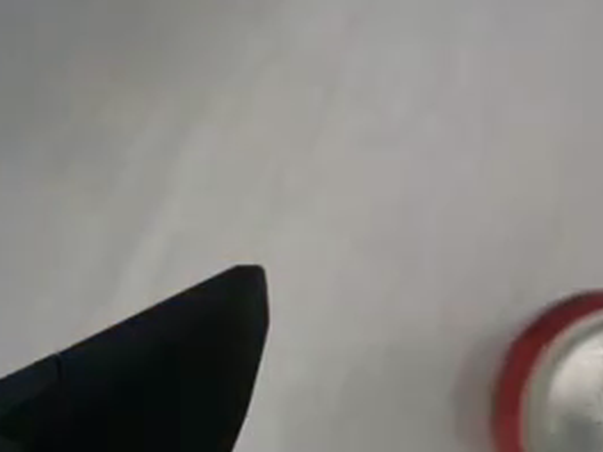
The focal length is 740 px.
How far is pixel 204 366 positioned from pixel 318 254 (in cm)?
22.1

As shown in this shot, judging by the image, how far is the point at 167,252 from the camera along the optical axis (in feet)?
1.05

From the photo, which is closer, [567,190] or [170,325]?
[170,325]

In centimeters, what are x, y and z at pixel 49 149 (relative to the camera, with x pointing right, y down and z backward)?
(-10.2, -3.3, -33.0)

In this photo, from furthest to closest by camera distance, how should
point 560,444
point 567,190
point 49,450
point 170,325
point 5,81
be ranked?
point 5,81 > point 567,190 > point 560,444 > point 170,325 > point 49,450

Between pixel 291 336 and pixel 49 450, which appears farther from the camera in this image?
pixel 291 336

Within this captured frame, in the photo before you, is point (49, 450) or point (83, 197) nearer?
point (49, 450)

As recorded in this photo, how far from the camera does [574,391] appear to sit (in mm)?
167

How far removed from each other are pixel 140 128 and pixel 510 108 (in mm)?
158

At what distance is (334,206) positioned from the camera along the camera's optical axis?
317 millimetres

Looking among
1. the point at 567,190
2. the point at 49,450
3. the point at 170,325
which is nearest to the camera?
the point at 49,450

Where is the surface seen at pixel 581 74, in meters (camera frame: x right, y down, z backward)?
(0.124, -0.067, -0.310)

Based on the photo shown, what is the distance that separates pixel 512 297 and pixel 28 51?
0.23 metres

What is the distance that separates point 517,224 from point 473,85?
2.54 inches

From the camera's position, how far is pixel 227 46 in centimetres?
33.1

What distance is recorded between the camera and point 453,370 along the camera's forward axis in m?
0.30

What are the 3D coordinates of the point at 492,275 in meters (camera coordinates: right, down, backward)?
(0.079, 0.021, -0.300)

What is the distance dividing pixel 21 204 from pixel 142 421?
0.26 m

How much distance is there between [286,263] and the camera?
0.32 m

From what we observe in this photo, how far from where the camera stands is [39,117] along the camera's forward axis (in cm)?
33.3

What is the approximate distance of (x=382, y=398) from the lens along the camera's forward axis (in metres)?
0.30

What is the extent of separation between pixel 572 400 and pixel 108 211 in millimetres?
217

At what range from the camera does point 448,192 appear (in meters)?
0.31
